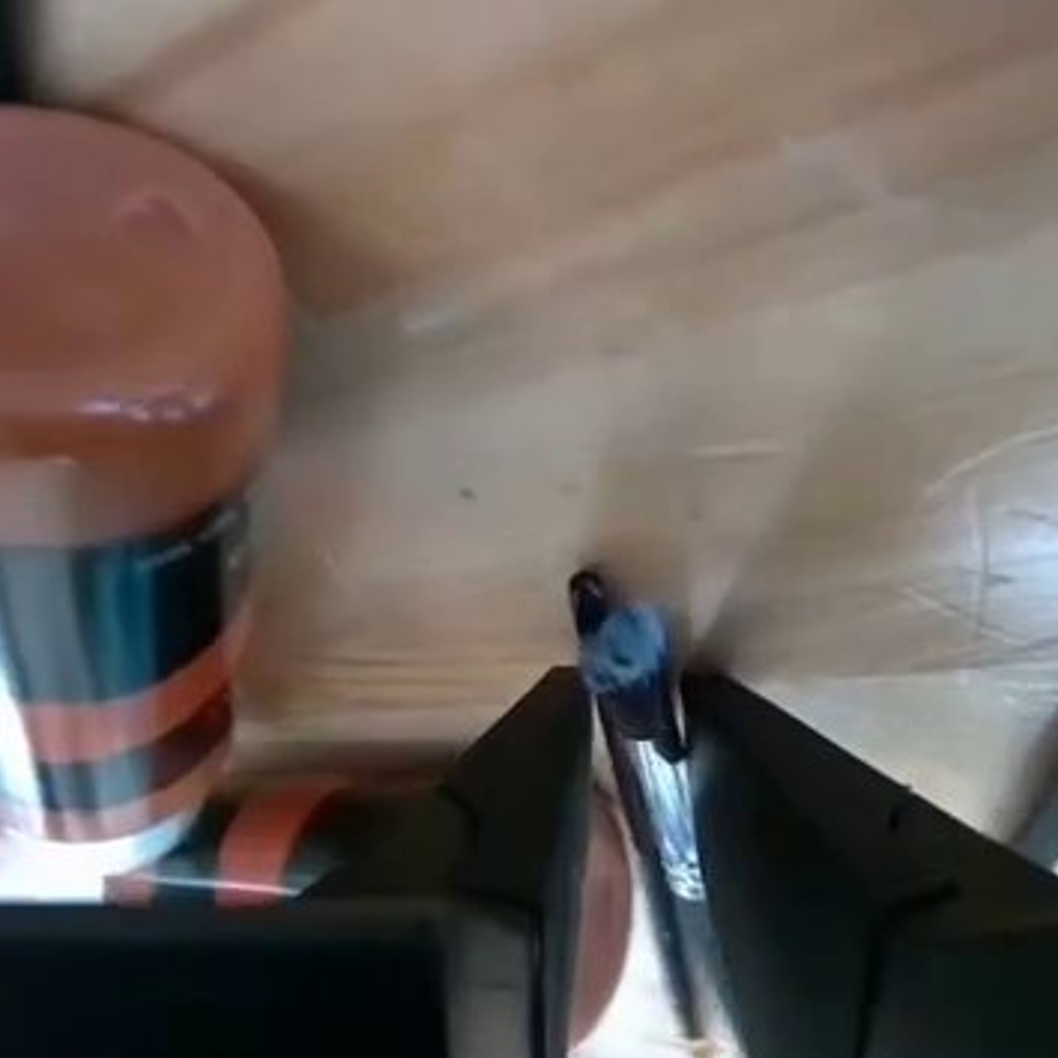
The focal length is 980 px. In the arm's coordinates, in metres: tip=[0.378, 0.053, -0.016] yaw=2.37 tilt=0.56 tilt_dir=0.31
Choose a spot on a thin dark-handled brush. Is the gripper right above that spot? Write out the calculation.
Thin dark-handled brush: pixel (635, 694)
Where the gripper would land: (643, 707)
Offset right in the image: about -0.001 m
Offset up in the image: about 0.006 m
Image right, in the arm's axes = (cos(yaw), sin(yaw)) = (cos(2.37), sin(2.37)) = (-0.717, 0.697)
Image up, in the arm's axes = (-sin(yaw), cos(yaw)) = (-0.697, -0.717)
Move = offset right * image right + offset up * image up = -0.001 * (-0.717, 0.697) + 0.006 * (-0.697, -0.717) = (-0.003, -0.005) m
Target = tip + move = (0.378, 0.053) + (-0.003, -0.005) = (0.375, 0.048) m
Distance to move = sqrt((-0.003)^2 + (-0.005)^2) = 0.006 m
Lined up (within 0.02 m)? 0.006 < 0.02, so yes
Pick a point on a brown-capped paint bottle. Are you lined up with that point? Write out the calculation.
Brown-capped paint bottle: pixel (43, 449)
Where the gripper would land: (643, 707)
Offset right in the image: about -0.036 m
Offset up in the image: about 0.053 m
Image right, in the arm's axes = (cos(yaw), sin(yaw)) = (cos(2.37), sin(2.37)) = (-0.717, 0.697)
Image up, in the arm's axes = (-sin(yaw), cos(yaw)) = (-0.697, -0.717)
Move = offset right * image right + offset up * image up = -0.036 * (-0.717, 0.697) + 0.053 * (-0.697, -0.717) = (-0.011, -0.063) m
Target = tip + move = (0.378, 0.053) + (-0.011, -0.063) = (0.367, -0.010) m
Distance to move = sqrt((-0.011)^2 + (-0.063)^2) = 0.064 m
Lined up (within 0.02 m)? 0.064 >= 0.02, so no
